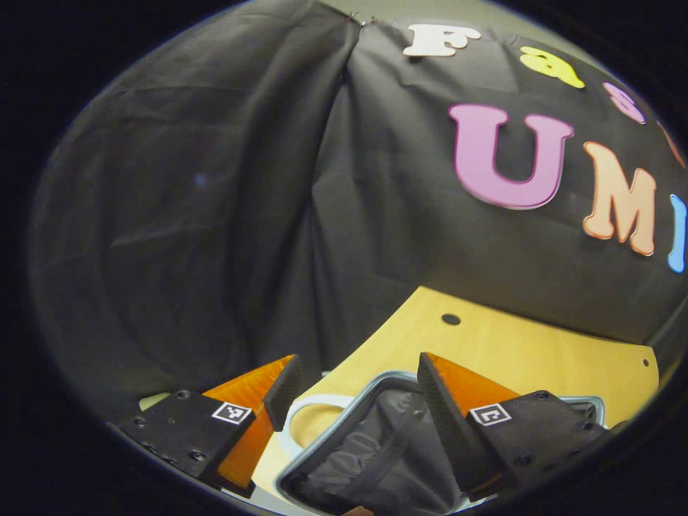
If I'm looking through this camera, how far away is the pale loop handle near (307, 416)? 26.2 cm
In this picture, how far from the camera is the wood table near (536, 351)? 35.7 cm
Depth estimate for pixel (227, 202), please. 49.6 cm
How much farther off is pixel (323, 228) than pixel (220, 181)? 26.0 cm
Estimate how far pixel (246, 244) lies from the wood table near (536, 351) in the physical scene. 80.6 cm
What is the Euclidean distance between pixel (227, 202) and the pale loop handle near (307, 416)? 53.0 cm
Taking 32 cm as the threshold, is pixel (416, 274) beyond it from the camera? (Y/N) Y
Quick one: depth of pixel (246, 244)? 57.7 cm
